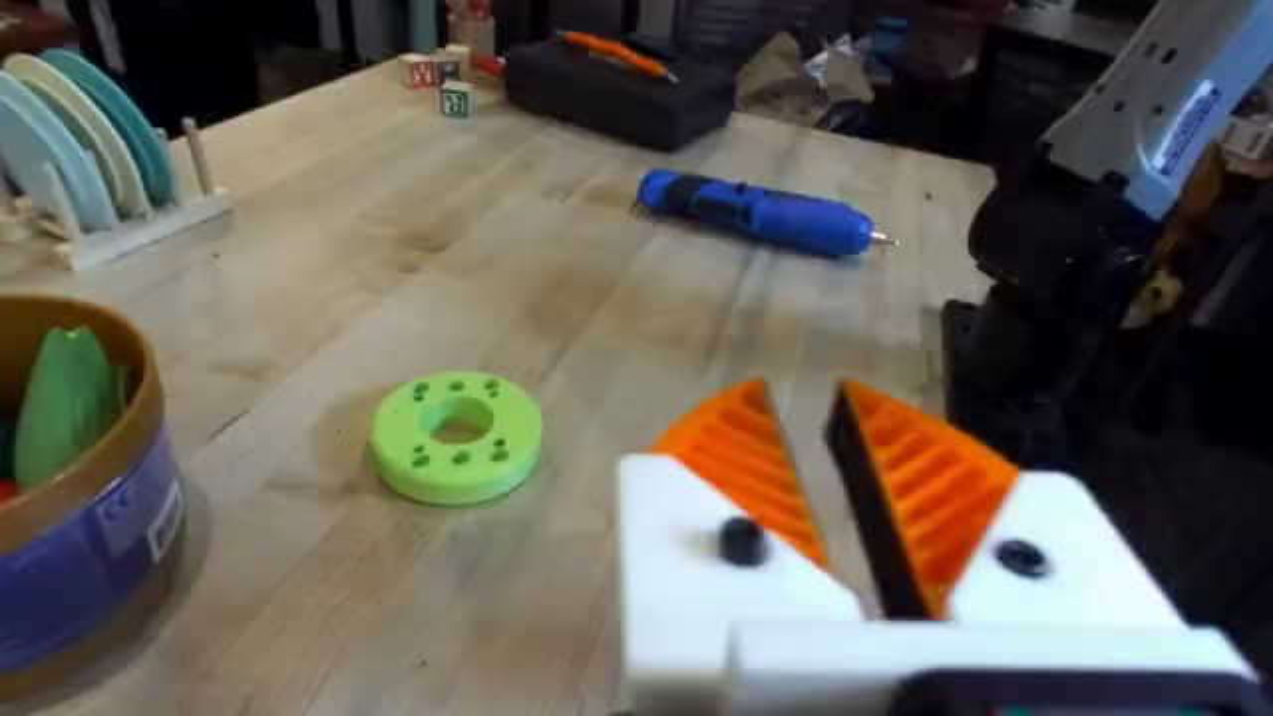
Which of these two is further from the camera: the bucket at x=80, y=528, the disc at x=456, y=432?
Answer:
The disc
